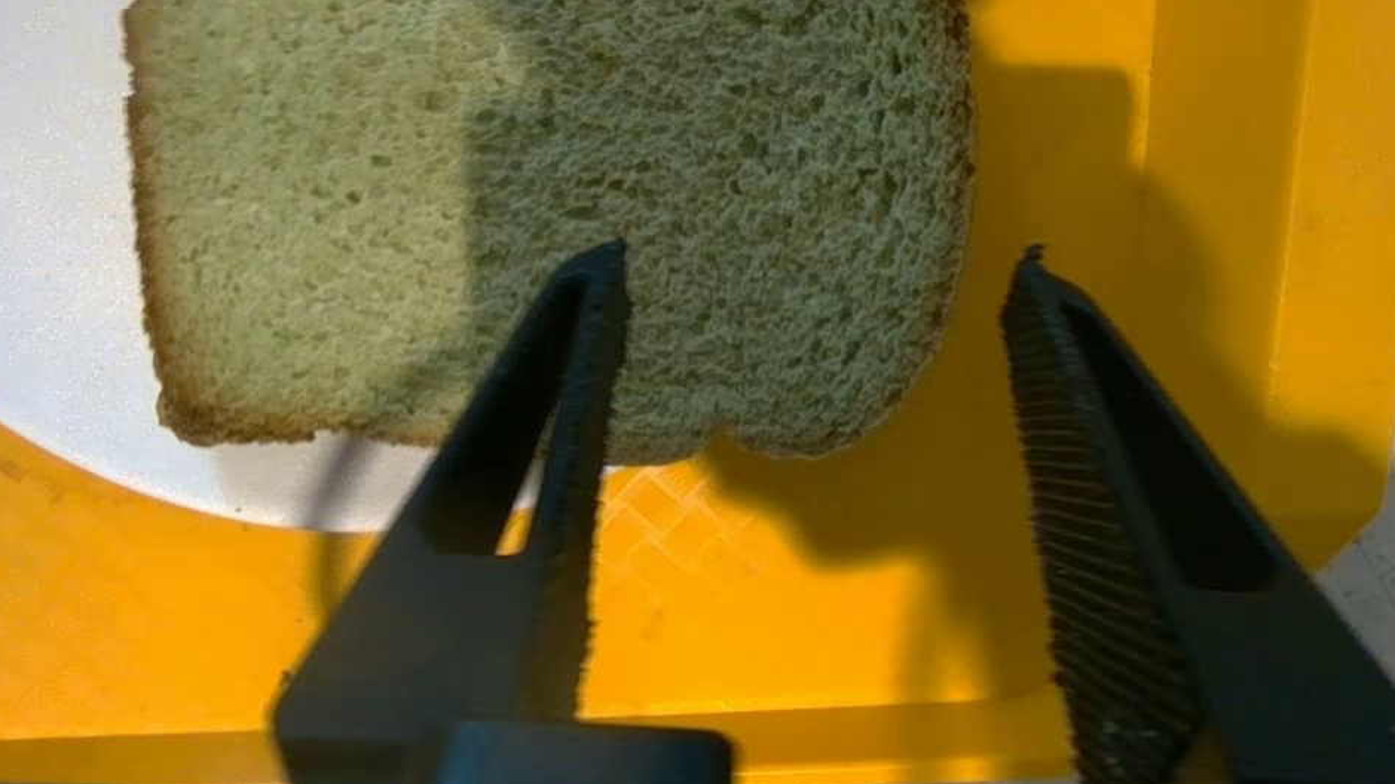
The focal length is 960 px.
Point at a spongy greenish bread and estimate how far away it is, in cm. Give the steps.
Position in the image: (542, 137)
Opposite edges: (128, 130), (972, 130)
Size in the image = 972 - 128 = 844 px
Real size ≈ 13.3 cm
Distance = focal length * real size / size in the image = 960 * 13.3 / 844 = 15.1 cm
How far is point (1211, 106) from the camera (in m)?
0.17
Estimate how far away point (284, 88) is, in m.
0.15
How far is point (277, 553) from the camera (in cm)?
20.0
